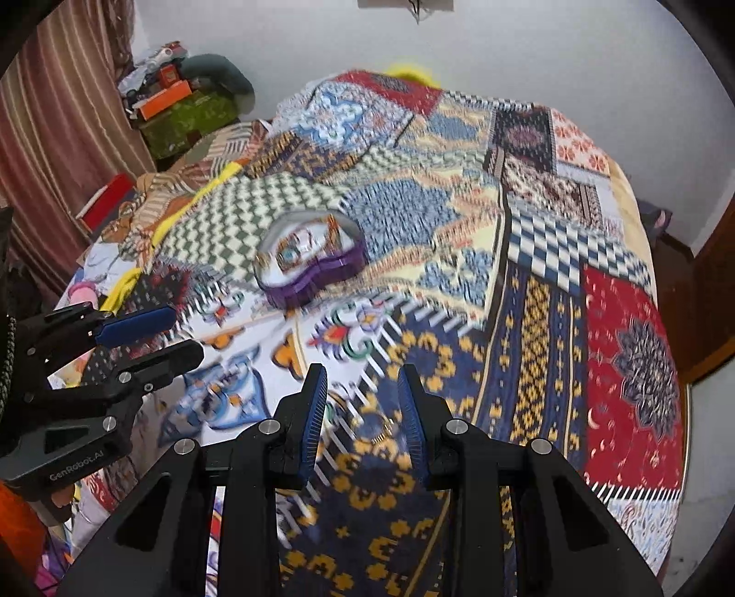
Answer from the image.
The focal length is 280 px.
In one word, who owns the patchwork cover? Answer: Unknown
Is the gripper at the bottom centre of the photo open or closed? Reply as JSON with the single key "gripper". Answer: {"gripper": "open"}
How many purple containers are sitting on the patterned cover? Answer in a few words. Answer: Just one
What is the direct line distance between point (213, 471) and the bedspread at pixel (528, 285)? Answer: About 23.4 centimetres.
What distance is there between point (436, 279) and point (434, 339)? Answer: About 4.7 centimetres.
